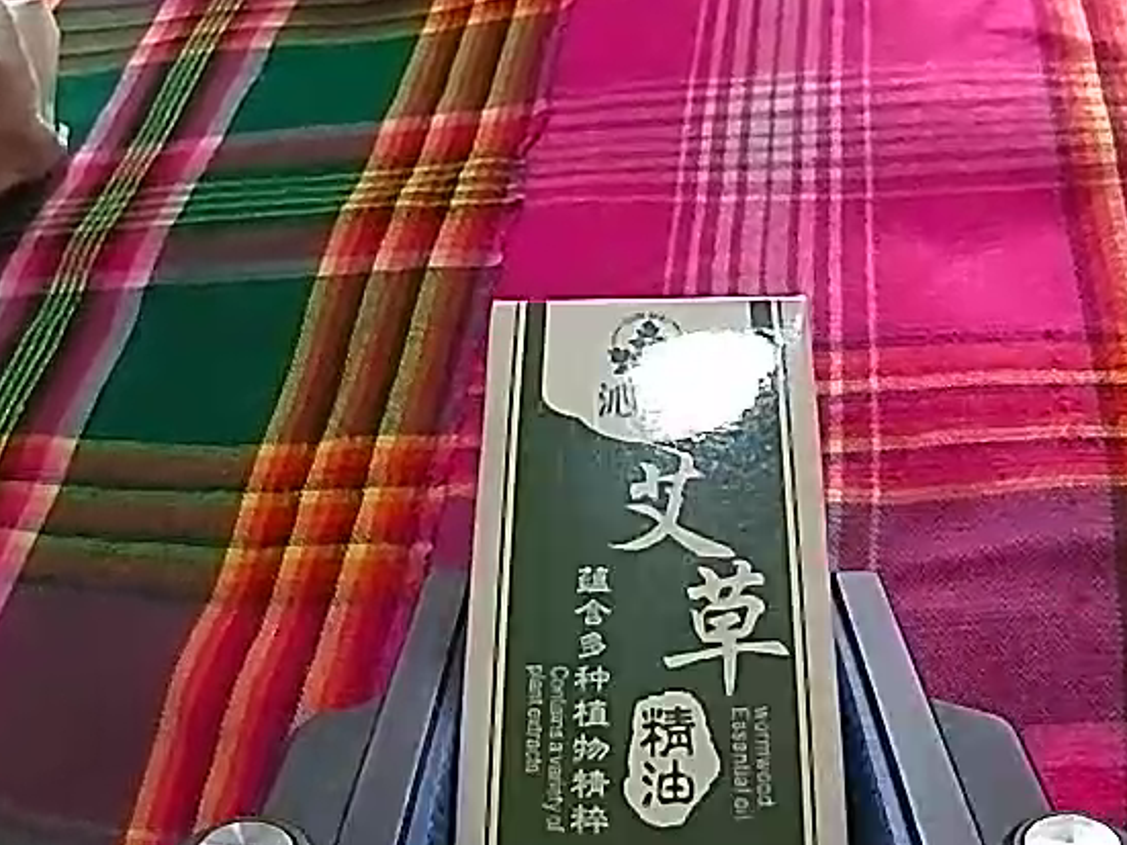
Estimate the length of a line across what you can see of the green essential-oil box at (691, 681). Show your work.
Physical size: about 2.9 cm
Edge pixels: (459, 681), (831, 681)
Size in pixels = 831 - 459 = 372 px
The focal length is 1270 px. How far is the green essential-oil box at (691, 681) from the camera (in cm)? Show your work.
Depth = focal length * physical size / size in pixels = 1270 * 2.9 / 372 = 9.9 cm
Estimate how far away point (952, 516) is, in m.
0.161
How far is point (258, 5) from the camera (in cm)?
28.3
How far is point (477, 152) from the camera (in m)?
0.227
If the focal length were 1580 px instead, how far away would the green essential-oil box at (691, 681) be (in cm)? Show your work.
Depth = focal length * physical size / size in pixels = 1580 * 2.9 / 372 = 12.3 cm
